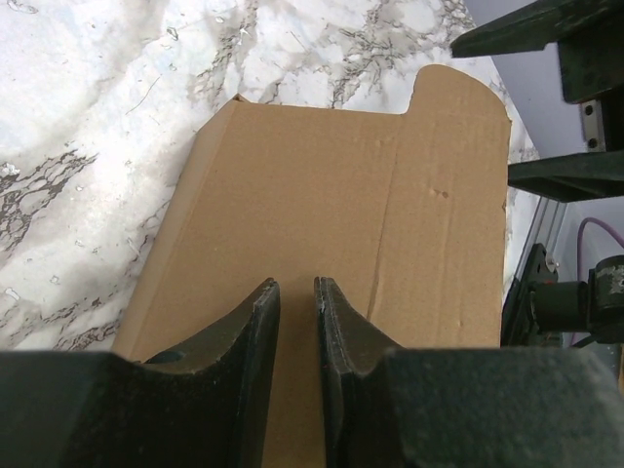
The box near (384, 204): still ahead of the fingertips after they advance 6 cm in the direction they face?
A. Yes B. No
-> B
Determine the left-right offset of the box near (384, 204) from the fingertips.
A. 3.8 cm left B. 3.8 cm right
-> B
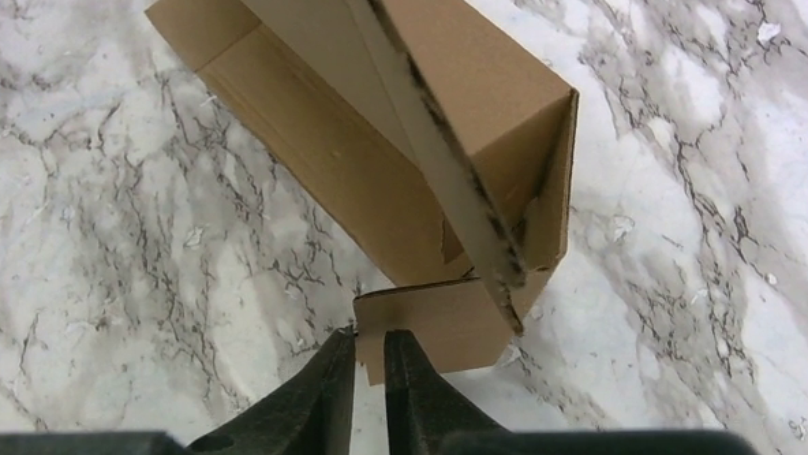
The plain brown paper box near (292, 71): still ahead of the fingertips after they advance 40 cm in the direction they face?
A. Yes B. No
-> B
Determine the left-right offset of the plain brown paper box near (292, 71) from the fingertips.
A. 4.0 cm left B. 4.0 cm right
-> A
